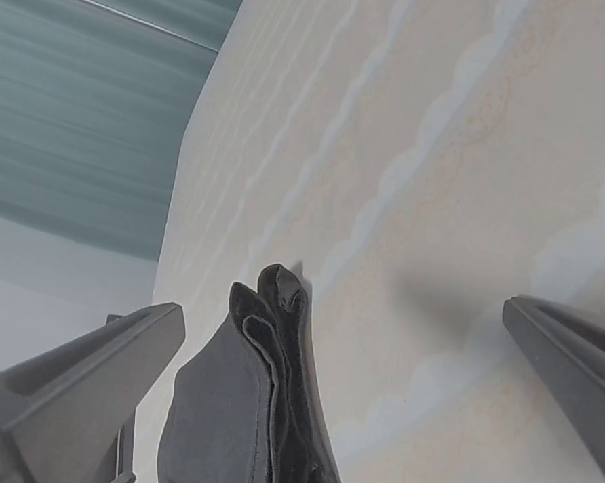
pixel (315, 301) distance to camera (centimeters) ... 19
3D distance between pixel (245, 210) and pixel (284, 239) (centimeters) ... 10
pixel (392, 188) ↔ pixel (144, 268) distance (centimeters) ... 258
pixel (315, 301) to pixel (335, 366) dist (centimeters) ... 4
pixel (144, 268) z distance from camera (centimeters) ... 244
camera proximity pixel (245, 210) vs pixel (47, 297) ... pixel (245, 210)
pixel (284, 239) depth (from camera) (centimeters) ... 24
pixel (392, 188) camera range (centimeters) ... 15
